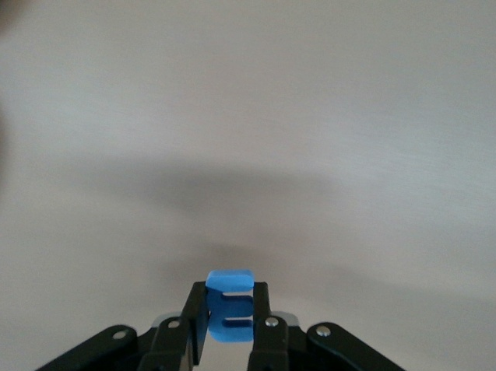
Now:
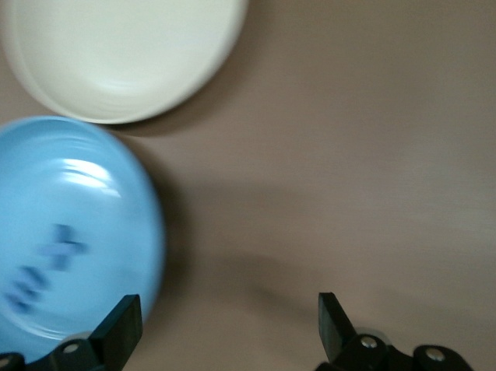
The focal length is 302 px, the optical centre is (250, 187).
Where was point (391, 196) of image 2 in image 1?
[95, 76]
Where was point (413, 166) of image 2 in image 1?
[110, 50]
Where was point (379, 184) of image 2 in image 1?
[86, 67]
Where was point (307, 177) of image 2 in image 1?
[35, 66]
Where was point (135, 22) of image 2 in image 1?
out of view
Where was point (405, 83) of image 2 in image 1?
out of view
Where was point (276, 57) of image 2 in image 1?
out of view
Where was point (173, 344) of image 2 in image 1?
out of view
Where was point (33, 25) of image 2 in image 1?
out of view
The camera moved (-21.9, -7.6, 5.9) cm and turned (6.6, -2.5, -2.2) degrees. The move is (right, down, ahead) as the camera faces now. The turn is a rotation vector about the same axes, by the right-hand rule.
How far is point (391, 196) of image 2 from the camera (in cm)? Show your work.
Same point in image 1: (95, 76)
Lens distortion: small
Corrected for the turn = (95, 76) rotated by (-6.6, 2.5, 2.2) degrees = (120, 111)
Disparity in x = 120 − 391 = -271 px
Pixels from centre = 120 − 250 = -130 px
Depth = (focal length × move right − pixels from centre × move ahead) / disparity = (302 × (-21.9) − (-130) × 5.9) / (-271) = (-6613.8 − (-767)) / (-271) = -5846.8 / (-271) = 21.6 cm
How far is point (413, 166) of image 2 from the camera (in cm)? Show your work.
Same point in image 1: (110, 50)
Lens distortion: small
Corrected for the turn = (110, 50) rotated by (-6.6, 2.5, 2.2) degrees = (136, 87)
Disparity in x = 136 − 413 = -277 px
Pixels from centre = 136 − 250 = -114 px
Depth = (focal length × move right − pixels from centre × move ahead) / disparity = (302 × (-21.9) − (-114) × 5.9) / (-277) = (-6613.8 − (-672.6)) / (-277) = -5941.2 / (-277) = 21.4 cm
